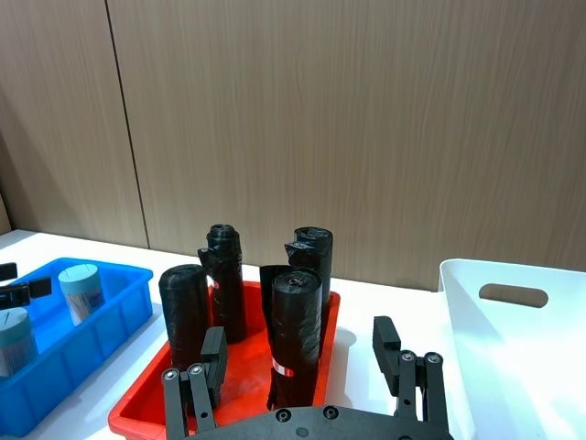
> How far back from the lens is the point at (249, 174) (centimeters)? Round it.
63 cm.
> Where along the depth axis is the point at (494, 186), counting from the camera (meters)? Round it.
0.52 m.
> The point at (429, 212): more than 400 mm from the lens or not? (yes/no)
Yes.
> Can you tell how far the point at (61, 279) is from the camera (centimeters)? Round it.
49 cm.
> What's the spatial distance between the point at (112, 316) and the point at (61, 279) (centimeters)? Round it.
10 cm.
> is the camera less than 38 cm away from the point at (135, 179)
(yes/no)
No.
